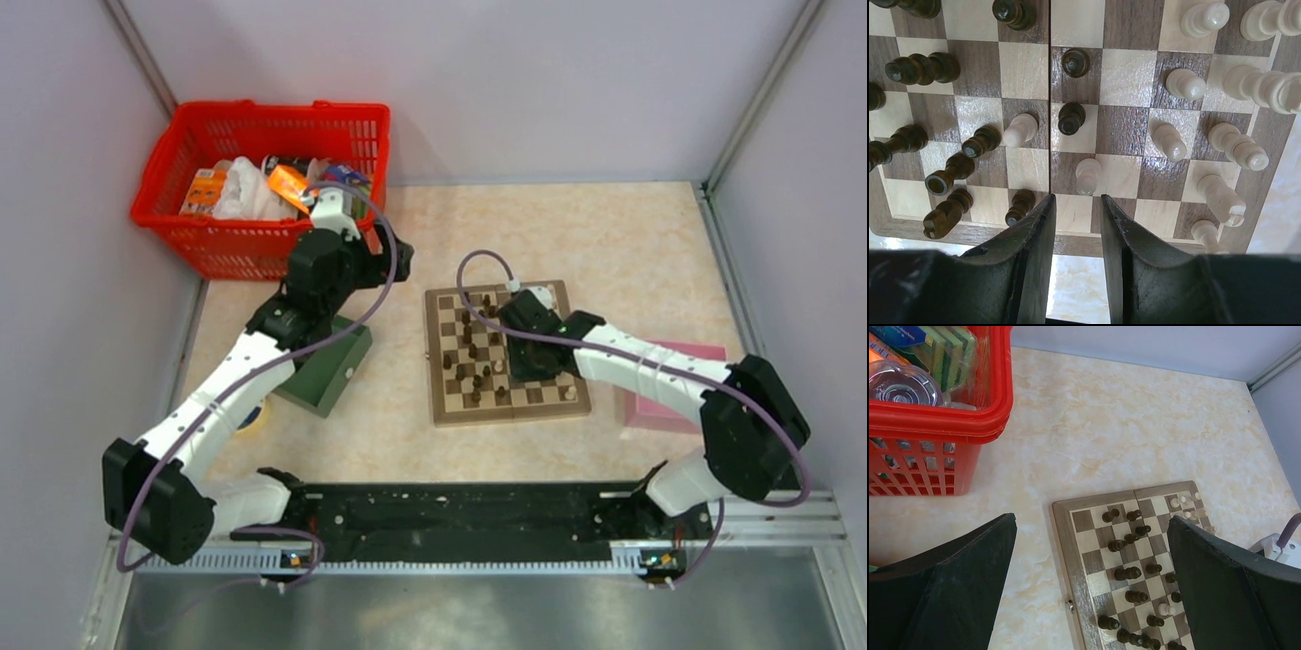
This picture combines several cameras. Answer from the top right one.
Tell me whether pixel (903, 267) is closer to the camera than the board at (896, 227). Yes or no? yes
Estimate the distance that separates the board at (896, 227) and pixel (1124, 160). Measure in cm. 18.2 centimeters
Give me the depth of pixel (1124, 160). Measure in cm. 16.8 centimeters
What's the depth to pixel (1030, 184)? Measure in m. 0.179 meters
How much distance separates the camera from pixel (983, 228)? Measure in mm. 197 millimeters
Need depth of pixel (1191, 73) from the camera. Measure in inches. 5.1 inches
